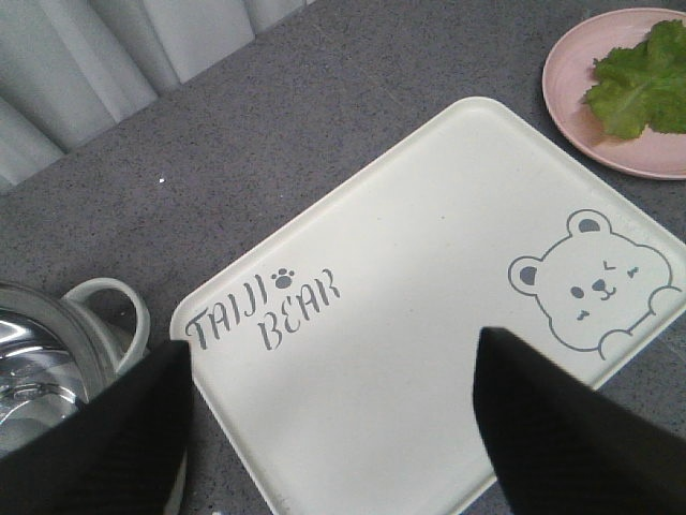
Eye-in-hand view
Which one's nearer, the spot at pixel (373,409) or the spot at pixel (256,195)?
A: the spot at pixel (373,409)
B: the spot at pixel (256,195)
A
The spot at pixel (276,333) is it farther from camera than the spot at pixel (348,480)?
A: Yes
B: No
A
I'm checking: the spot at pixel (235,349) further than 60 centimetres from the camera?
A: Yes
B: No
B
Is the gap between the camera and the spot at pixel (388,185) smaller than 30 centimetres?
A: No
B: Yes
A
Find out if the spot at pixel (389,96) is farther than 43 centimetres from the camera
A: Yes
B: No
A
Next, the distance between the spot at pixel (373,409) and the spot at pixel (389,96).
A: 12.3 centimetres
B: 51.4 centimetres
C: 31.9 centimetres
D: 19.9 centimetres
C
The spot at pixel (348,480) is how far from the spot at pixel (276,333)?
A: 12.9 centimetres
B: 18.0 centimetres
A
